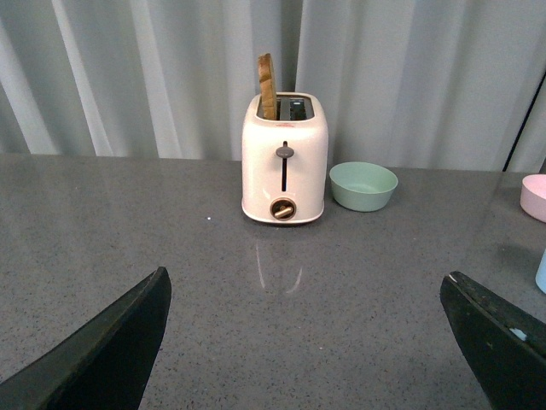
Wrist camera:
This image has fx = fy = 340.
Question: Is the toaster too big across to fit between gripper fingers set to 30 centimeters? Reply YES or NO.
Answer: NO

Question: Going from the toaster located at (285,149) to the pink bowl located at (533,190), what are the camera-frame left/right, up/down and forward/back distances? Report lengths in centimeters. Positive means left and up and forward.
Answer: (-45.1, -4.4, 15.2)

